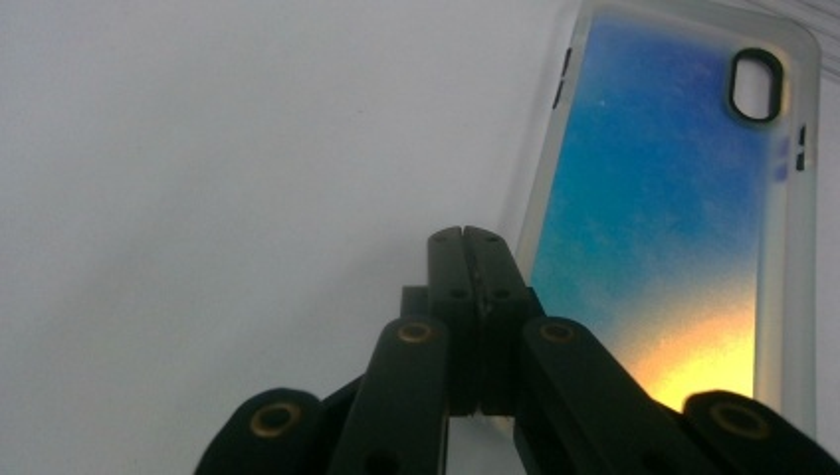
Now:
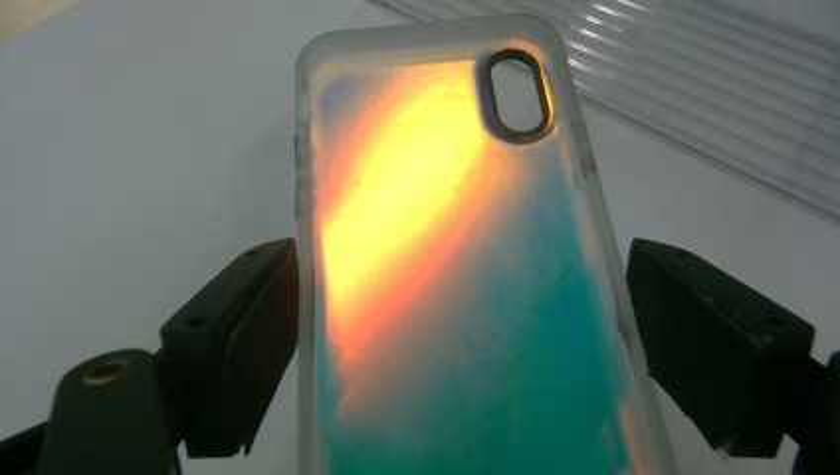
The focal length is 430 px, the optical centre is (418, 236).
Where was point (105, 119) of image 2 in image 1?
[129, 65]
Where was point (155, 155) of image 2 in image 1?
[214, 112]
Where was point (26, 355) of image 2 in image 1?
[110, 400]
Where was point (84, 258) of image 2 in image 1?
[153, 259]
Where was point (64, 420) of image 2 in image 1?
on the gripper
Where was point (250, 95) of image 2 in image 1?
[323, 27]
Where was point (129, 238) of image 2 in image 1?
[210, 227]
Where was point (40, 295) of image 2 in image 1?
[105, 316]
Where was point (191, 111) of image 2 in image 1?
[248, 51]
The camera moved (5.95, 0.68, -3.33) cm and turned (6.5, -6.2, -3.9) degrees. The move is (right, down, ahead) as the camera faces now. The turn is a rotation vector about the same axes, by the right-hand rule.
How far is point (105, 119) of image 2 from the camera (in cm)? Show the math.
In image 1: (129, 65)
Lens distortion: small
Corrected for the turn = (129, 65) rotated by (-6.5, 6.2, 3.9) degrees = (211, 112)
Shift in x = 211 - 105 = 106 px
Pixels from centre = 211 - 418 = -207 px
Depth = (focal length × move right - pixels from centre × move ahead) / shift = (430 × 5.95 - (-207) × (-3.33)) / 106 = (2558.5 - 689.31) / 106 = 1869.19 / 106 = 17.6 cm
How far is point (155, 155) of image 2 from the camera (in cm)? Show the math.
In image 1: (214, 112)
Lens distortion: small
Corrected for the turn = (214, 112) rotated by (-6.5, 6.2, 3.9) degrees = (279, 156)
Shift in x = 279 - 155 = 124 px
Pixels from centre = 279 - 418 = -139 px
Depth = (focal length × move right - pixels from centre × move ahead) / shift = (430 × 5.95 - (-139) × (-3.33)) / 124 = (2558.5 - 462.87) / 124 = 2095.63 / 124 = 16.9 cm
